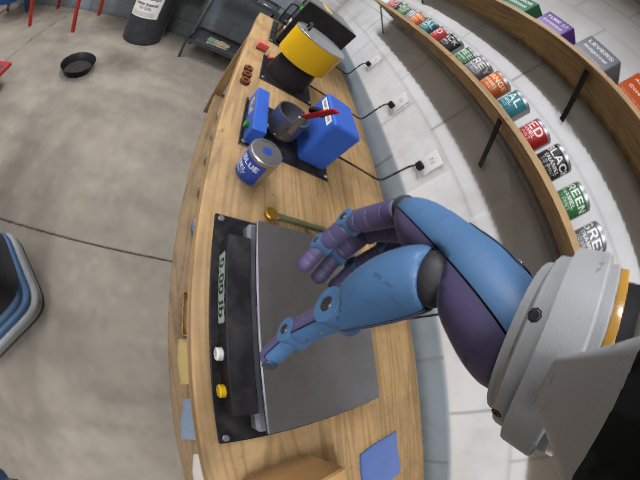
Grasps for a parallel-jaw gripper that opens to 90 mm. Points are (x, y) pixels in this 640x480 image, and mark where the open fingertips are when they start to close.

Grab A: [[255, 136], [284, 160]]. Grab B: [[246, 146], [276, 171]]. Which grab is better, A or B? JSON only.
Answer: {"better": "B", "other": "slips"}

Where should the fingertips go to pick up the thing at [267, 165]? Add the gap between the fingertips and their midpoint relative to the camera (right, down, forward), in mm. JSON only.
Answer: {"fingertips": [[244, 147], [275, 173]], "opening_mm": 90, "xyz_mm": [-130, -173, 505]}

